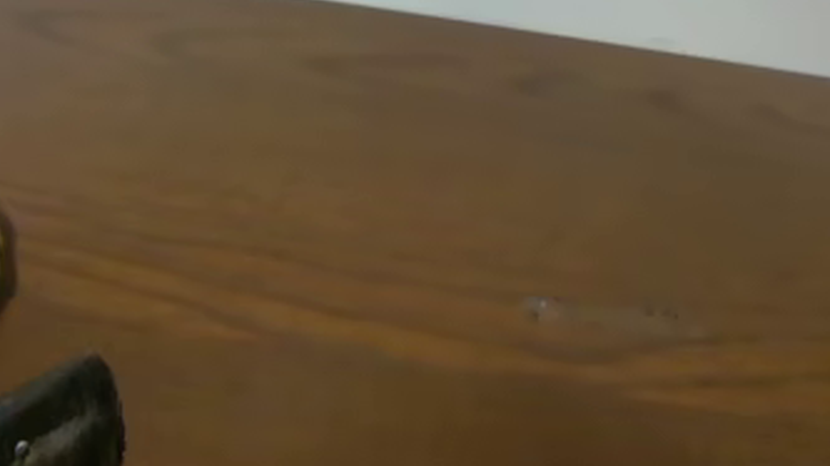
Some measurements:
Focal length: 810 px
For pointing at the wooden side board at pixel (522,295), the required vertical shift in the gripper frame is down.
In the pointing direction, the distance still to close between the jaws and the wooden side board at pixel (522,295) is 9.2 inches.
